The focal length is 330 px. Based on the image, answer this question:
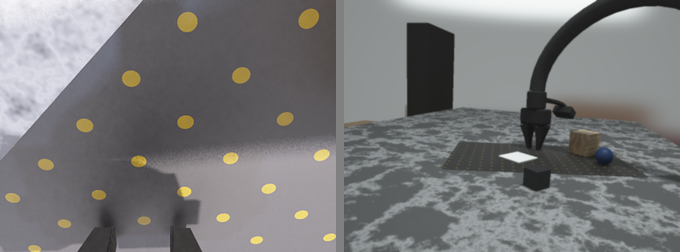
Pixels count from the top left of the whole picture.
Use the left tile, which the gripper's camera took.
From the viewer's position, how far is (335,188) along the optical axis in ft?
0.409

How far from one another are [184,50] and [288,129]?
0.148ft

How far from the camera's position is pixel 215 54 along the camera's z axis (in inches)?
3.59

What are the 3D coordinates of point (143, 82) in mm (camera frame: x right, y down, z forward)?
(-7, -13, 96)

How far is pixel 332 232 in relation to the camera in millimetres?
141

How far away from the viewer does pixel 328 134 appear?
4.30 inches

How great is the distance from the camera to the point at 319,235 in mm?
142

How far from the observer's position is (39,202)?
124mm

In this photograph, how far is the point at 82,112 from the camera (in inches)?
3.97

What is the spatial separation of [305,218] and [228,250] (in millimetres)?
36

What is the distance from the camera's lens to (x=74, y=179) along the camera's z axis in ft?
0.385

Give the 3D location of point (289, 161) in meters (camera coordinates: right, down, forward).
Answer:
(0.043, 0.013, 0.116)

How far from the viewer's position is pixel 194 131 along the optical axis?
0.350ft

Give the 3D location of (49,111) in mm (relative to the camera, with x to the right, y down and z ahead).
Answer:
(-36, -4, 100)
